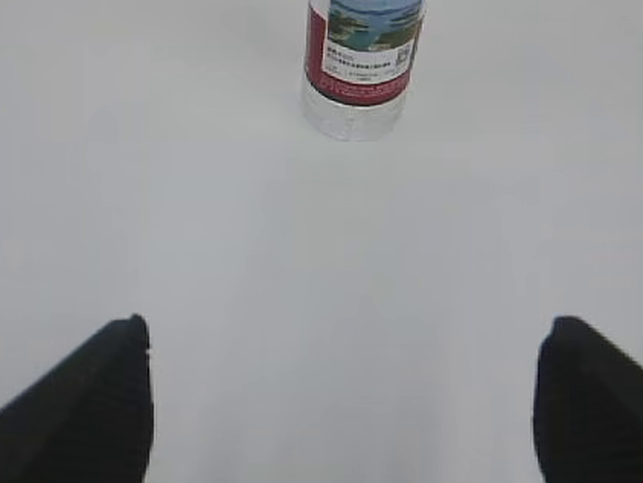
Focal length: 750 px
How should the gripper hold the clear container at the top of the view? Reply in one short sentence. Grip it gently around its sides so the thin wall doesn't get crushed.
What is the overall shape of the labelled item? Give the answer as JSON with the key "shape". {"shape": "cylinder"}
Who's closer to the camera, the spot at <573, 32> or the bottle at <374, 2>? bottle at <374, 2>
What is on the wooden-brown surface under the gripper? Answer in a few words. The surface is whitish, not brown.
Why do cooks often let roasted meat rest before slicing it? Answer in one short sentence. Resting helps the meat keep more of its juices when it is cut.
